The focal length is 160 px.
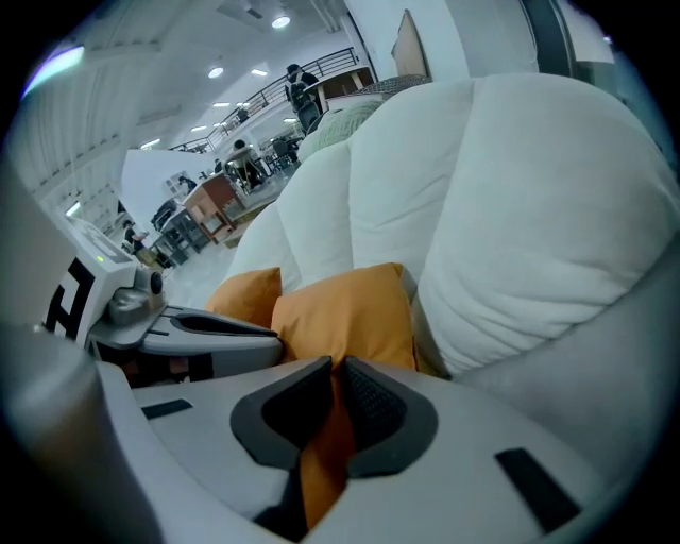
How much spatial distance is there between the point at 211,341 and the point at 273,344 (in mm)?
47

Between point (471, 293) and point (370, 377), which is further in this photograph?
point (471, 293)

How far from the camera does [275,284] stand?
0.253m

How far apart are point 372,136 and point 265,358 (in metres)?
0.336

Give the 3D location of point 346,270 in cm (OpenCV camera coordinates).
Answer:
(1.3, -1.5, 33.7)

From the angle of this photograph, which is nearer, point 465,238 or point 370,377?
point 370,377

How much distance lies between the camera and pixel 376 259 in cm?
26.5

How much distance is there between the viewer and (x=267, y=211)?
1.388 ft

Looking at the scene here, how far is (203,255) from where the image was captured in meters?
2.033

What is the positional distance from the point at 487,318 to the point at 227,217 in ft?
7.568

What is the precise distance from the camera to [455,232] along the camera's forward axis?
0.144 metres

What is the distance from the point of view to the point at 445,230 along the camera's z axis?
0.159m

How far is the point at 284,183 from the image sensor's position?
174.6cm

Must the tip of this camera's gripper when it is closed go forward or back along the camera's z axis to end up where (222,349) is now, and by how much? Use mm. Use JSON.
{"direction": "back", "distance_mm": 23}

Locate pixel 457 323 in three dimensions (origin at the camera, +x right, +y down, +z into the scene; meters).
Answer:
(0.120, 0.047, 0.141)

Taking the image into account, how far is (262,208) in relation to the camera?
1.498 metres

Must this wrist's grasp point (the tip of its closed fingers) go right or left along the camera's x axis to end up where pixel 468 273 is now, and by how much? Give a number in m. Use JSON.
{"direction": "right", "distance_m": 0.127}

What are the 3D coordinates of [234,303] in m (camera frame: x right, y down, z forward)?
(-0.167, 0.040, 0.223)

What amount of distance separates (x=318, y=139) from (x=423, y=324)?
1.740 ft

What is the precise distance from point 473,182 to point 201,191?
2.234 m

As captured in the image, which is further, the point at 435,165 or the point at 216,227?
the point at 216,227

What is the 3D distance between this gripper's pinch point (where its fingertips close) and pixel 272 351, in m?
0.048

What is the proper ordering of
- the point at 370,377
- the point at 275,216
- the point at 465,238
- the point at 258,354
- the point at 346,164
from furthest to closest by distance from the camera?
1. the point at 275,216
2. the point at 346,164
3. the point at 465,238
4. the point at 258,354
5. the point at 370,377

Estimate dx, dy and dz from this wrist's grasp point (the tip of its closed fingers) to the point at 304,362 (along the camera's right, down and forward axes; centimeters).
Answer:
(-1.7, 0.2, -1.1)

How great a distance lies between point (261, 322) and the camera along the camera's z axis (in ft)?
0.756

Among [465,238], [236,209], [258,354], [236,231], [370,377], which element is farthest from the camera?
[236,209]

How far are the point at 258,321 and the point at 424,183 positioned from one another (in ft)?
0.989
